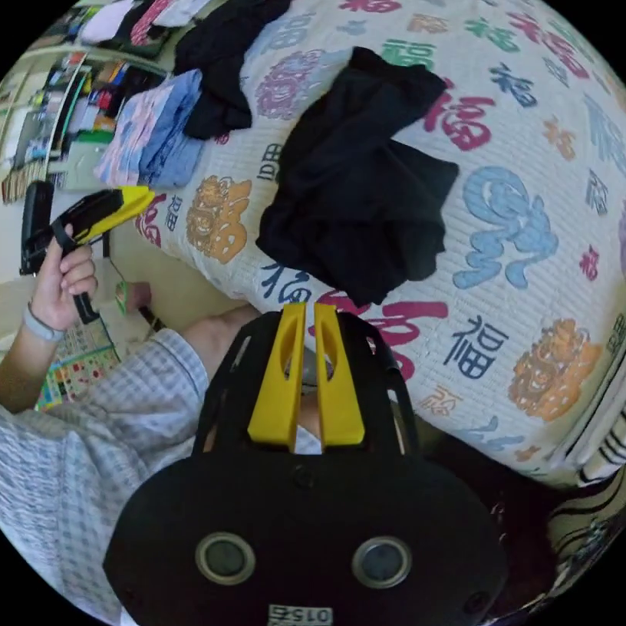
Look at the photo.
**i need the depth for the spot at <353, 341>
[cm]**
~9.5cm

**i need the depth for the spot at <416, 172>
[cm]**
~20.0cm

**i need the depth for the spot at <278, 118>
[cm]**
~25.7cm

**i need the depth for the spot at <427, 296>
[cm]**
~24.3cm

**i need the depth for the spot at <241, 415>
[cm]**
~6.4cm

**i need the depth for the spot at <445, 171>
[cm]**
~18.9cm

